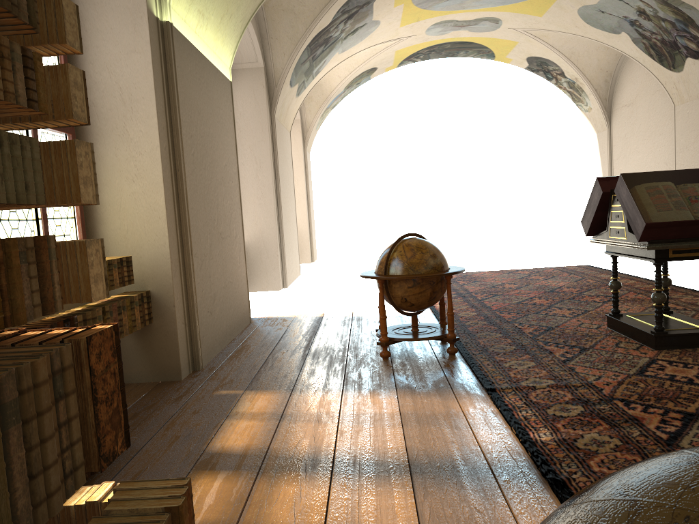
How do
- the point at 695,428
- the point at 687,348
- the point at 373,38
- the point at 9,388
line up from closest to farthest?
the point at 9,388 < the point at 695,428 < the point at 687,348 < the point at 373,38

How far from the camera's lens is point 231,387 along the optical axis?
6.29 meters

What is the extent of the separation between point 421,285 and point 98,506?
4.62 m

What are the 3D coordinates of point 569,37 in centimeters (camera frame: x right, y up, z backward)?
(715, 768, -1966)

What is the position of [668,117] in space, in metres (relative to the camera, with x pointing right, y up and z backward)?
(9.41, 4.63, -17.85)

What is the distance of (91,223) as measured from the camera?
259 inches

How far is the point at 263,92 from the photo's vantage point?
14094mm

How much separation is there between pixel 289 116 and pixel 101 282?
1485 centimetres

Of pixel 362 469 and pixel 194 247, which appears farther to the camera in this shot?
pixel 194 247

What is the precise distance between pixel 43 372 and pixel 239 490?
6.68ft

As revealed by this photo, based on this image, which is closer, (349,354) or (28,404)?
(28,404)

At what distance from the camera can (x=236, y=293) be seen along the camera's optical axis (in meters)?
9.30

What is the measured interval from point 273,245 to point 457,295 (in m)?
4.89

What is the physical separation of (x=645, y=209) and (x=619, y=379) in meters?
1.87

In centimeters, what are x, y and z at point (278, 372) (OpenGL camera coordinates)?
(-79, -111, -678)

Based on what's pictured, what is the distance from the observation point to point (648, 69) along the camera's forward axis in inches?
690

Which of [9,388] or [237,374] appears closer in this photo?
[9,388]

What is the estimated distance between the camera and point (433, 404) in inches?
210

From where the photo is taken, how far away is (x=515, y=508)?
3.43 m

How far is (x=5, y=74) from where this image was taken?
6.79ft

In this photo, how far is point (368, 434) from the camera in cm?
474

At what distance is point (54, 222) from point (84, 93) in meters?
3.75

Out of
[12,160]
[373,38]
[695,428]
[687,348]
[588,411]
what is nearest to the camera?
[12,160]
